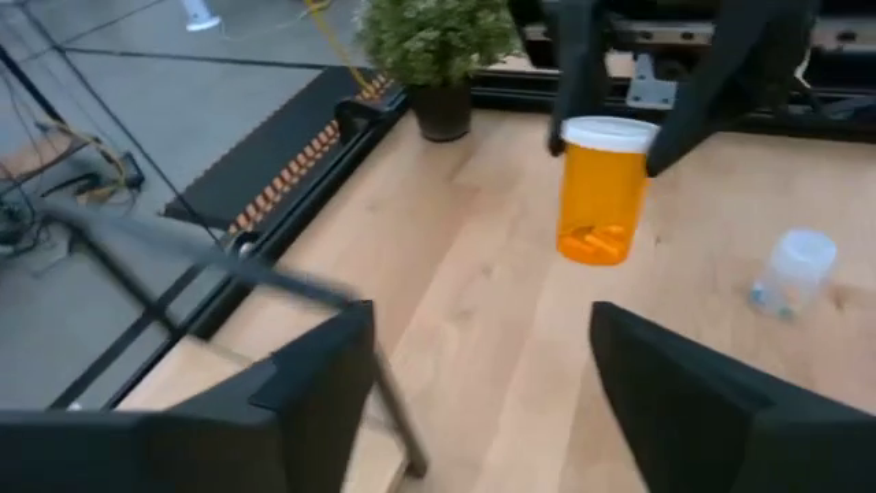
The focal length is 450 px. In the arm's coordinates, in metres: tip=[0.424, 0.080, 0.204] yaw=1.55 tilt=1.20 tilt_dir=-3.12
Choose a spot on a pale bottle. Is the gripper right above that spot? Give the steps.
Pale bottle: pixel (791, 271)
Where the gripper would land: below the picture
Gap right in the picture ≈ 0.210 m
Gap up in the picture ≈ 0.143 m
Picture right, in the arm's axes = (cos(yaw), sin(yaw)) = (cos(1.55), sin(1.55)) = (0.021, 1.000)
Picture up, in the arm's axes = (-sin(yaw), cos(yaw)) = (-1.000, 0.021)
Move = gap right × picture right + gap up × picture up = 0.210 × (0.021, 1.000) + 0.143 × (-1.000, 0.021) = (-0.139, 0.213) m
New position = tip + move = (0.424, 0.080) + (-0.139, 0.213) = (0.285, 0.293) m
Length of the move = √((-0.139)² + 0.213²) = 0.254 m
Lined up (within 0.02 m)? 0.254 ≥ 0.02, so no
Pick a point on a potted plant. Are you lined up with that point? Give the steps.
Potted plant: pixel (437, 49)
Where the gripper would land: below the picture
Gap right in the picture ≈ -0.021 m
Gap up in the picture ≈ 0.373 m
Picture right, in the arm's axes = (cos(yaw), sin(yaw)) = (cos(1.55), sin(1.55)) = (0.021, 1.000)
Picture up, in the arm's axes = (-sin(yaw), cos(yaw)) = (-1.000, 0.021)
Move = gap right × picture right + gap up × picture up = -0.021 × (0.021, 1.000) + 0.373 × (-1.000, 0.021) = (-0.373, -0.013) m
New position = tip + move = (0.424, 0.080) + (-0.373, -0.013) = (0.051, 0.067) m
Length of the move = √((-0.373)² + (-0.013)²) = 0.373 m
Lined up (within 0.02 m)? 0.373 ≥ 0.02, so no
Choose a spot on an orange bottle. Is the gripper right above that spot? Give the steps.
Orange bottle: pixel (600, 191)
Where the gripper would land: below the picture
Gap right in the picture ≈ 0.060 m
Gap up in the picture ≈ 0.104 m
Picture right, in the arm's axes = (cos(yaw), sin(yaw)) = (cos(1.55), sin(1.55)) = (0.021, 1.000)
Picture up, in the arm's axes = (-sin(yaw), cos(yaw)) = (-1.000, 0.021)
Move = gap right × picture right + gap up × picture up = 0.060 × (0.021, 1.000) + 0.104 × (-1.000, 0.021) = (-0.103, 0.062) m
New position = tip + move = (0.424, 0.080) + (-0.103, 0.062) = (0.321, 0.142) m
Length of the move = √((-0.103)² + 0.062²) = 0.120 m
Lined up (within 0.02 m)? 0.120 ≥ 0.02, so no
